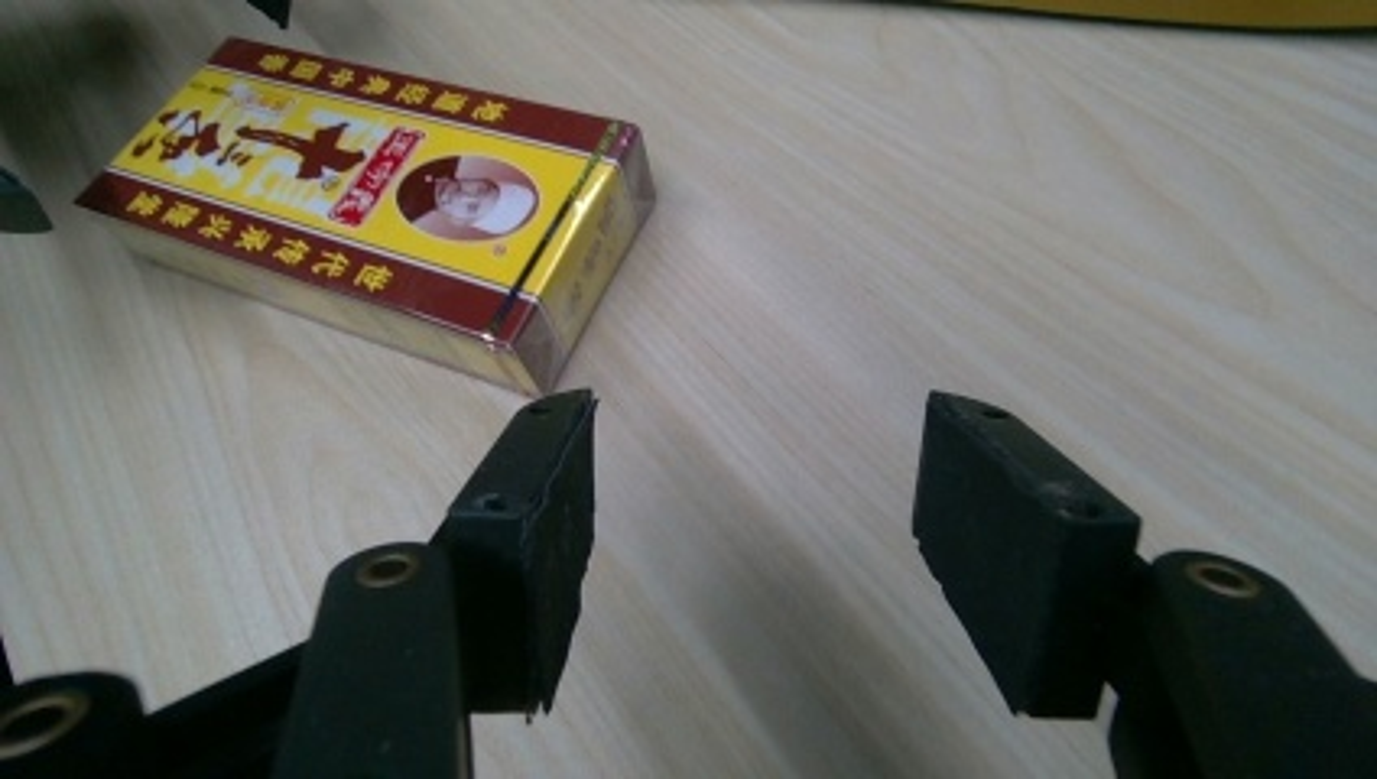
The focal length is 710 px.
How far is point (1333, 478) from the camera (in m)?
0.127
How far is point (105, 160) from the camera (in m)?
0.207
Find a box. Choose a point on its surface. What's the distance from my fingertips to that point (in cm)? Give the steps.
Where the fingertips would meet: at (742, 443), depth ≈ 11.2 cm
Box: at (384, 196), depth ≈ 15.2 cm
Forward = object depth - fingertip depth = 15.2 - 11.2 = 4.0 cm
Right of the fingertips ≈ -7.4 cm
Down from the fingertips ≈ -5.1 cm
Straight-line distance = √(forward² + right² + down²) = √(4.0² + (-7.4)² + (-5.1)²) = 9.8 cm
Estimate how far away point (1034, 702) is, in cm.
7.2
